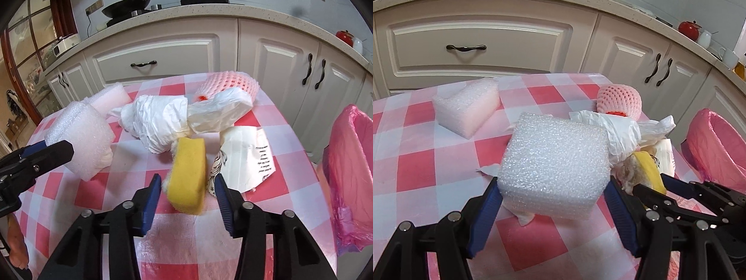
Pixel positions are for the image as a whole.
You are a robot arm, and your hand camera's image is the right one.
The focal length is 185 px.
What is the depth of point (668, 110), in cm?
75.4
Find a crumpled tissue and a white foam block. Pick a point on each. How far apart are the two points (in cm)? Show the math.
Crumpled tissue: at (524, 216), depth ≈ 16.9 cm
White foam block: at (554, 169), depth ≈ 11.2 cm
Offset across the image ≈ 6.8 cm
Depth offset = 16.9 − 11.2 = 5.7 cm
Total distance = √(offset across the image² + depth offset²) = √(6.8² + 5.7²) = 8.9 cm
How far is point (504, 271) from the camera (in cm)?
13.2
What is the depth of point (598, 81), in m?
0.432
